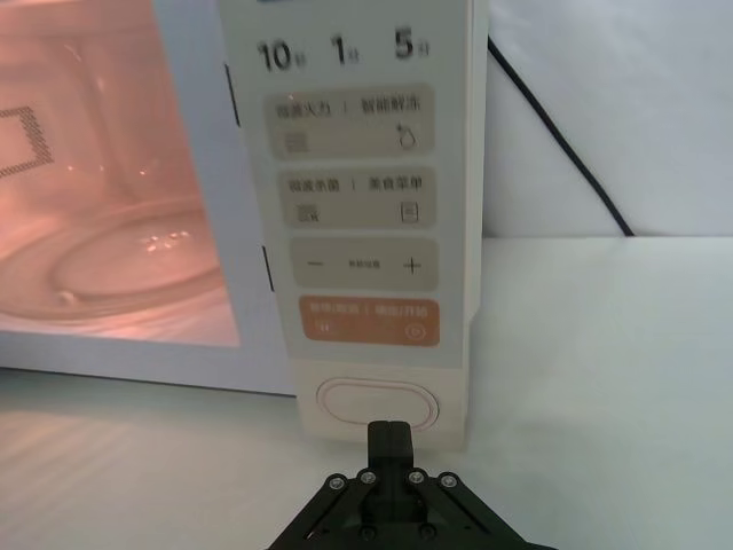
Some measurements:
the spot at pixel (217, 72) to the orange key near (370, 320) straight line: 0.11 m
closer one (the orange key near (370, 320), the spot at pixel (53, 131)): the orange key near (370, 320)
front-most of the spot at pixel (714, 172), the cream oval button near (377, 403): the cream oval button near (377, 403)
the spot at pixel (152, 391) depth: 0.30 m
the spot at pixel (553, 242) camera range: 0.46 m
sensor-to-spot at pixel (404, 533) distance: 0.12 m
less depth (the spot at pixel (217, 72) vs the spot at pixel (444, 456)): the spot at pixel (217, 72)
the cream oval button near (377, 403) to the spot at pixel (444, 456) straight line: 0.05 m
